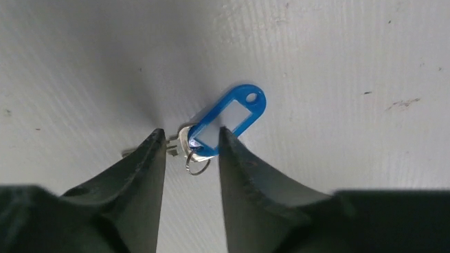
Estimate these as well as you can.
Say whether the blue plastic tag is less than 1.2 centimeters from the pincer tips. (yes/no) No.
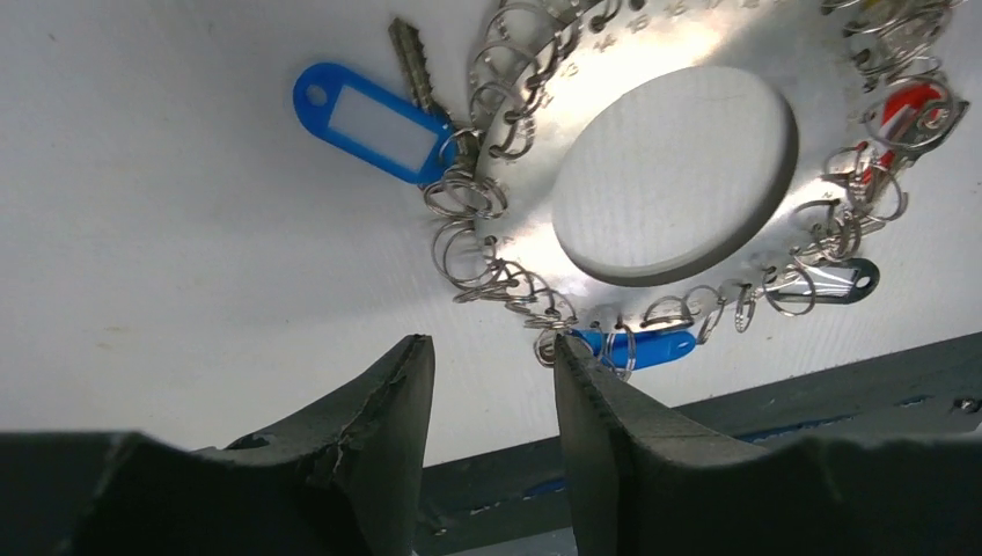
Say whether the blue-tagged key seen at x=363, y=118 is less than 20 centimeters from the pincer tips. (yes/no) Yes.
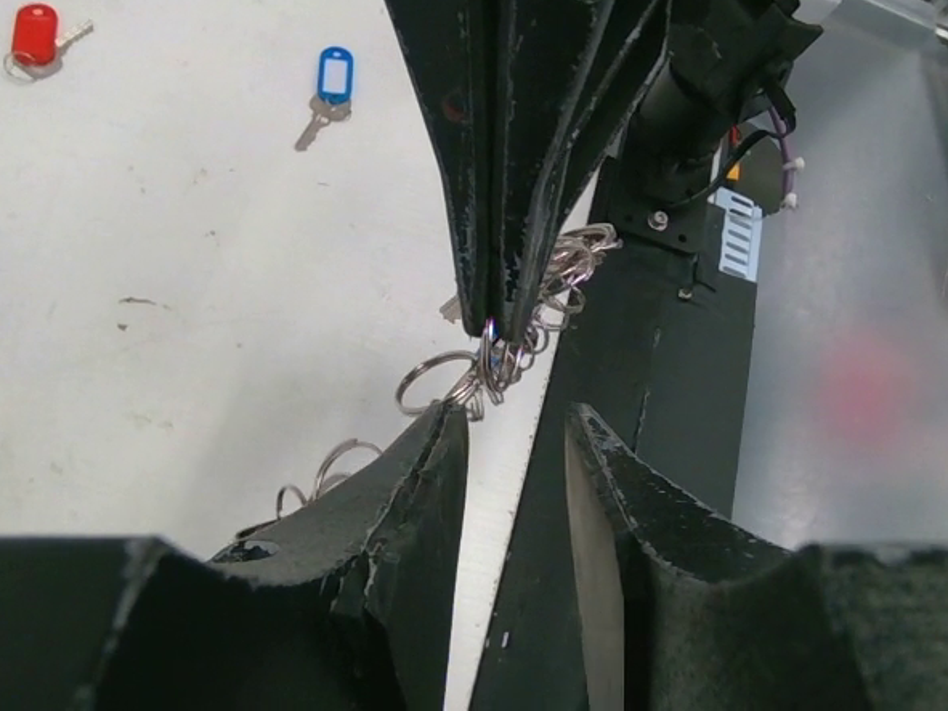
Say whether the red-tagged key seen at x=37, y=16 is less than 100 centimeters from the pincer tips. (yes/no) Yes.
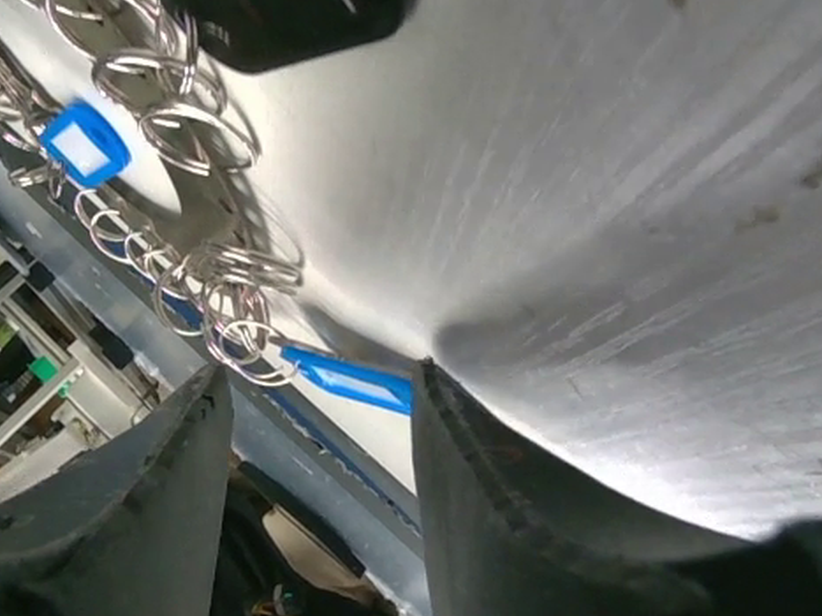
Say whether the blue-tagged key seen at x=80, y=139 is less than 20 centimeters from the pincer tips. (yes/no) Yes.
